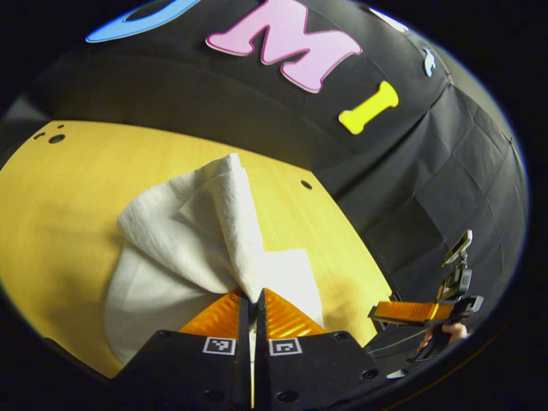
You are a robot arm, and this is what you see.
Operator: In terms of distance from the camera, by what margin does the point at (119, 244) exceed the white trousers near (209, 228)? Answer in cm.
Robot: About 4.2 cm further away.
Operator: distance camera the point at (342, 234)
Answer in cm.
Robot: Maybe 58.6 cm.
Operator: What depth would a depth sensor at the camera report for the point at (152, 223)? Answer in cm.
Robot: I'd say 13.1 cm.
